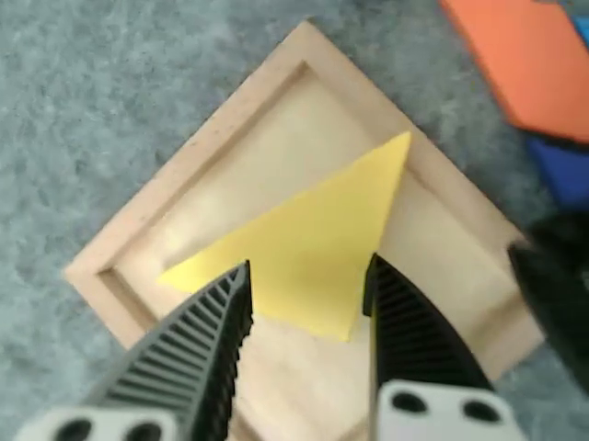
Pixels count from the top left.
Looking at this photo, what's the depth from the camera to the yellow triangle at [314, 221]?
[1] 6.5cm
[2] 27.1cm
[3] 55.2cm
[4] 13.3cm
4
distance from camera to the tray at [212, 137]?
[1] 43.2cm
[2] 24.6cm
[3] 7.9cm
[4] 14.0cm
4
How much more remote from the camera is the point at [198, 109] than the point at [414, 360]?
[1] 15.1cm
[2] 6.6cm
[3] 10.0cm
2
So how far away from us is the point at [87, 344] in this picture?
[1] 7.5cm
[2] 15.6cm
2
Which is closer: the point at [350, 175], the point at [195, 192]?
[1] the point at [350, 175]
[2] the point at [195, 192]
1
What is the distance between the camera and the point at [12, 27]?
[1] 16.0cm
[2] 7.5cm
1
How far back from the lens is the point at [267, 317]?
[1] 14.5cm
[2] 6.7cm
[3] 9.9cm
1
